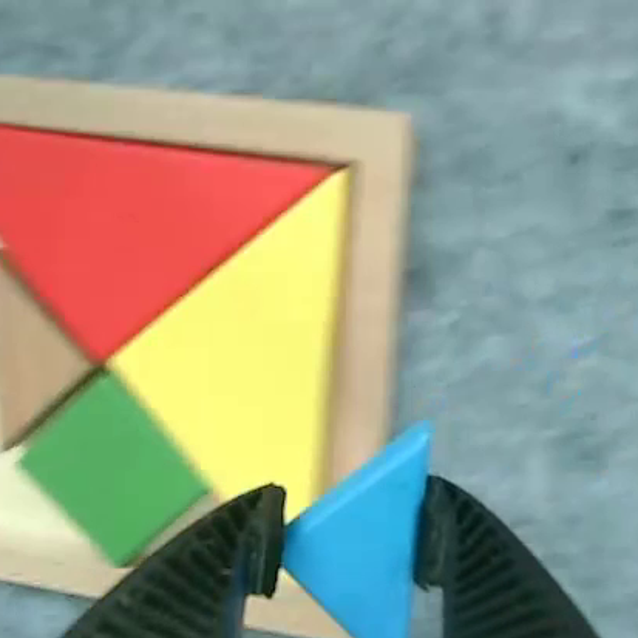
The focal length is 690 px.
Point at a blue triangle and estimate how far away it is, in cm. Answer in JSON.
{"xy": [348, 544], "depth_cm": 11.6}
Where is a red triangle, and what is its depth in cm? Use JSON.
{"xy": [111, 224], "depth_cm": 14.6}
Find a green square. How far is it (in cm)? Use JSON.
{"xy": [101, 456], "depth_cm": 15.9}
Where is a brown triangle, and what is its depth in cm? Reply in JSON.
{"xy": [39, 363], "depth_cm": 15.8}
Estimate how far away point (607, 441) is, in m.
0.148
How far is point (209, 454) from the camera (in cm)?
15.5
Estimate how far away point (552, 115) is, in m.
0.136
